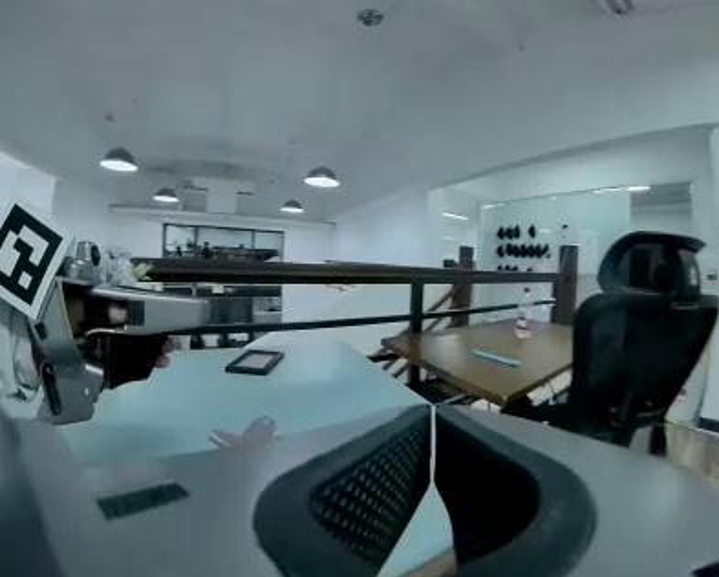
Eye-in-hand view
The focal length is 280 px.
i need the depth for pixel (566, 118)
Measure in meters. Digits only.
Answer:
1.654
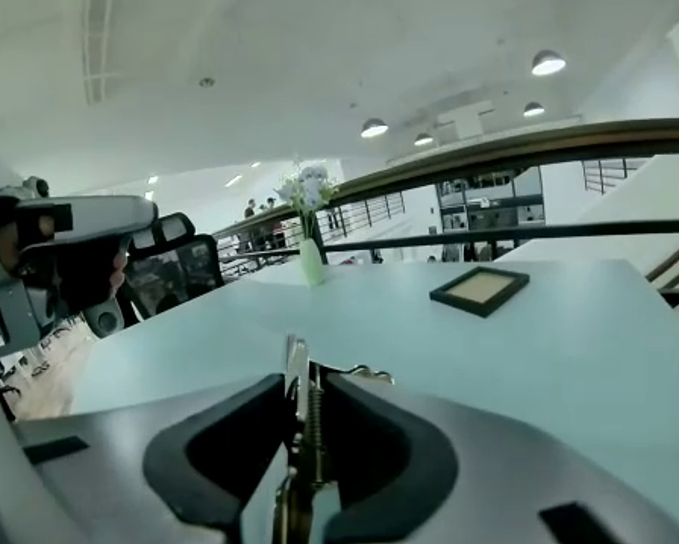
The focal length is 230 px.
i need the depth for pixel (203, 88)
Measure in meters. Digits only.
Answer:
1.836
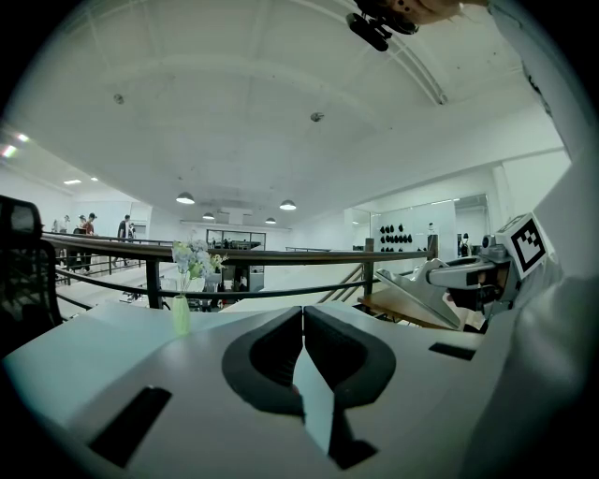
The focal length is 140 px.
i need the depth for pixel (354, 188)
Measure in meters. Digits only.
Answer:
3.116
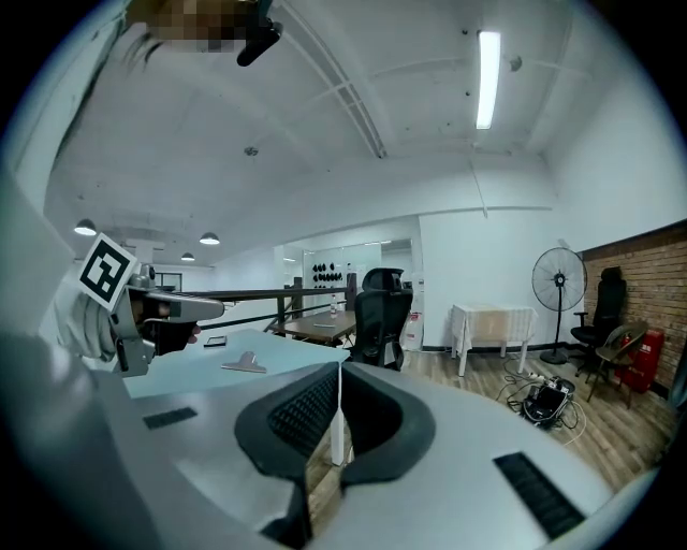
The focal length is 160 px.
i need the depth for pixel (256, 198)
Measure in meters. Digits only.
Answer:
3.504
